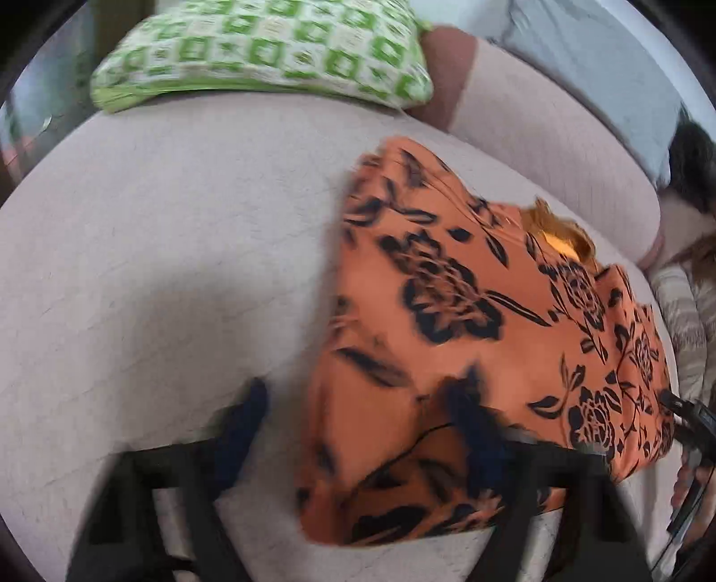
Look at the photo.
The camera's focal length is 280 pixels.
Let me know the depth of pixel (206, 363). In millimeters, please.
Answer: Its depth is about 111mm.
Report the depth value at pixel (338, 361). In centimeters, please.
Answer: 11.2cm or so.
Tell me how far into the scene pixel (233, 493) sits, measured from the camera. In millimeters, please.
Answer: Its depth is about 86mm.
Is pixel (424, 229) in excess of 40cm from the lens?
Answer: No.
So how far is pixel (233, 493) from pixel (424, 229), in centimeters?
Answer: Straight line: 17.8cm.
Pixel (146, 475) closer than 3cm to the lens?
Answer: No.
